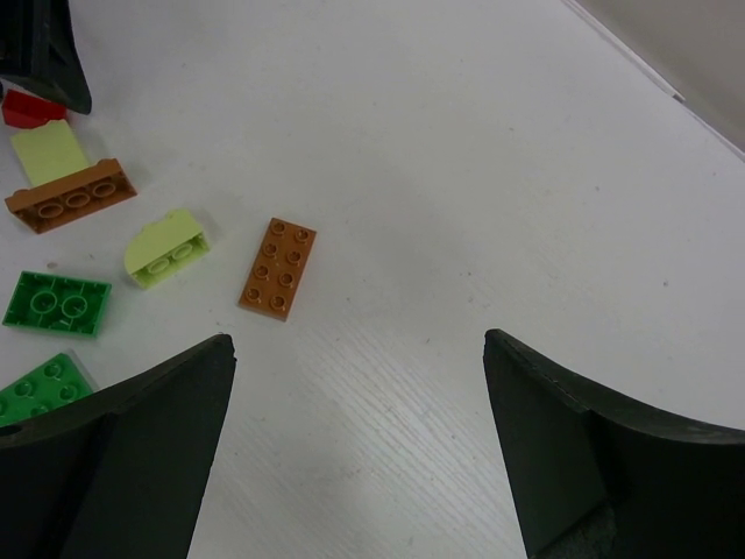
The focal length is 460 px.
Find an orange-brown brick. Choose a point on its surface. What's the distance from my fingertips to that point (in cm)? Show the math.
Where the fingertips would meet: pixel (358, 342), depth ≈ 14.9 cm
Orange-brown brick: pixel (275, 274), depth ≈ 29.5 cm
Forward = object depth − fingertip depth = 29.5 − 14.9 = 14.6 cm
Right of the fingertips ≈ -5.9 cm
Down from the fingertips ≈ -2.5 cm
Distance = √(forward² + right² + down²) = √(14.6² + (-5.9)² + (-2.5)²) = 15.9 cm
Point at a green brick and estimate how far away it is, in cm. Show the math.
Location: (48, 303)
Edges: (53, 332), (61, 276)
Size in pixels = √((61 − 53)² + (332 − 276)²) = 57 px
True size ≈ 3.2 cm
Distance from the camera = focal length × true size ÷ size in pixels = 460 × 3.2 ÷ 57 = 25.8 cm
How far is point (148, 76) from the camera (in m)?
0.334
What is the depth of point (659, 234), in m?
0.374
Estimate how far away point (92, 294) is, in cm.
26.4
